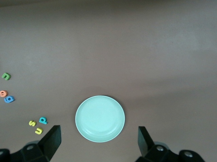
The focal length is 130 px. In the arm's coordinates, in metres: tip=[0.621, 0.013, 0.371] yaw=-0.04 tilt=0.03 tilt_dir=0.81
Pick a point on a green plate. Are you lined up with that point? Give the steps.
Green plate: pixel (100, 118)
Spot straight below the gripper: (103, 88)
Error right in the picture ≈ -0.017 m
Error up in the picture ≈ -0.127 m
Picture right, in the arm's axes = (cos(yaw), sin(yaw)) = (cos(-0.04), sin(-0.04)) = (0.999, -0.040)
Picture up, in the arm's axes = (-sin(yaw), cos(yaw)) = (0.040, 0.999)
Move = error right * picture right + error up * picture up = -0.017 * (0.999, -0.040) + (-0.127) * (0.040, 0.999) = (-0.022, -0.126) m
Target = tip + move = (0.621, 0.013) + (-0.022, -0.126) = (0.599, -0.113) m
Length of the move = sqrt((-0.022)^2 + (-0.126)^2) = 0.128 m
Lined up (within 0.02 m)? 0.128 >= 0.02, so no
